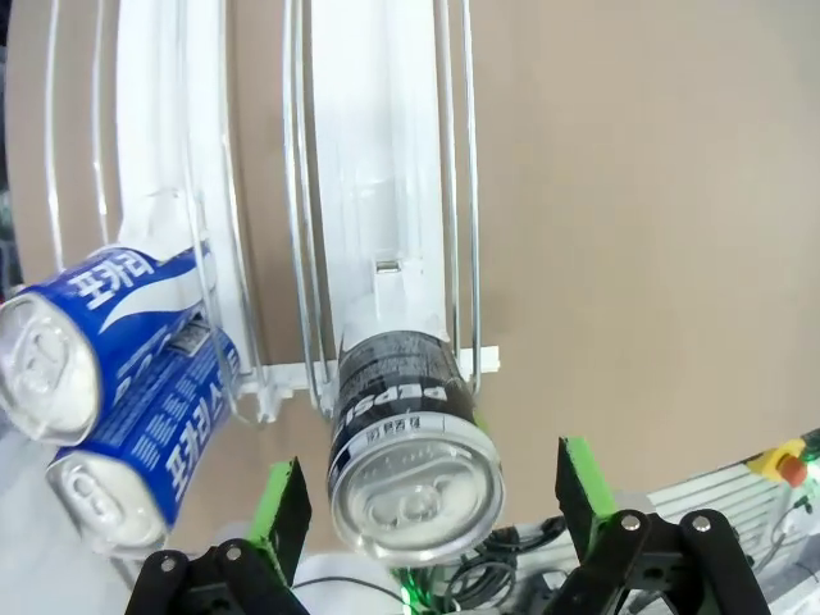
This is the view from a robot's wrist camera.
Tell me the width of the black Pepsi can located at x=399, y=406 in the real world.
Maybe 5.0 centimetres.
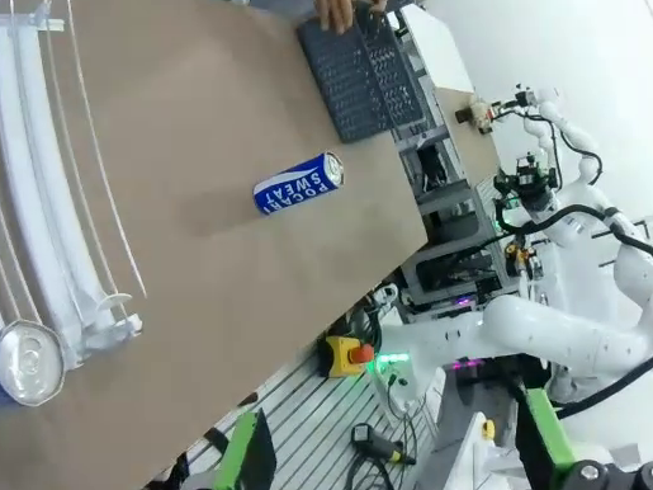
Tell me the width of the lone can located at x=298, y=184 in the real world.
Maybe 4.8 centimetres.
